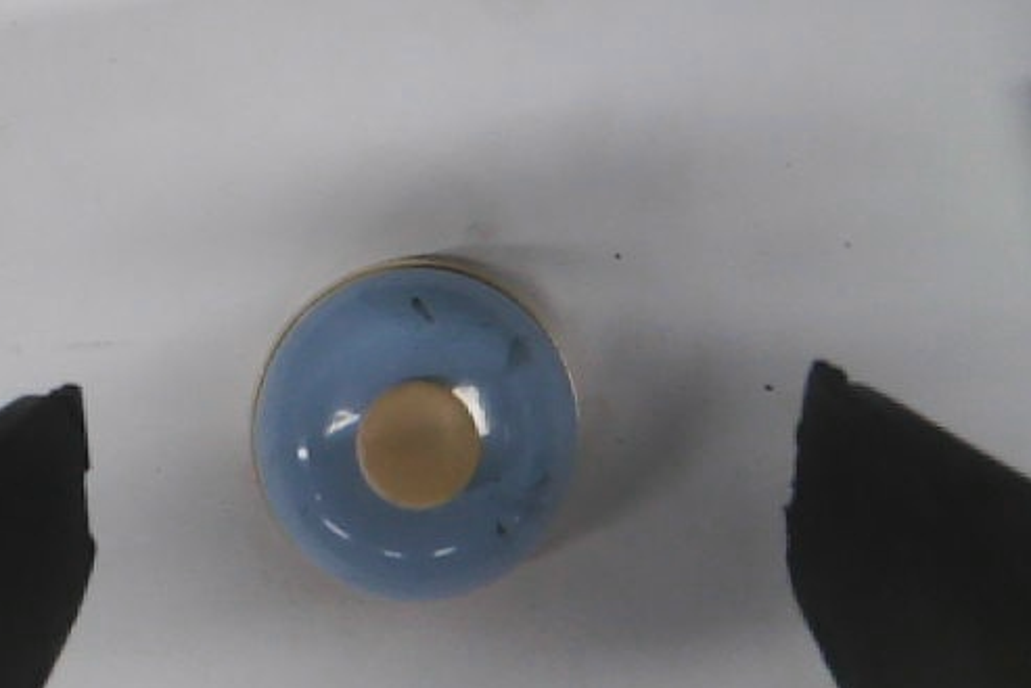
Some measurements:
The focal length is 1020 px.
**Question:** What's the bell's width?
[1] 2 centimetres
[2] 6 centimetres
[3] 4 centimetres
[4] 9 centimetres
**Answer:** [2] 6 centimetres

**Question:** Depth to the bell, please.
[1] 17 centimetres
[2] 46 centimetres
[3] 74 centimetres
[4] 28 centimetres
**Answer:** [1] 17 centimetres

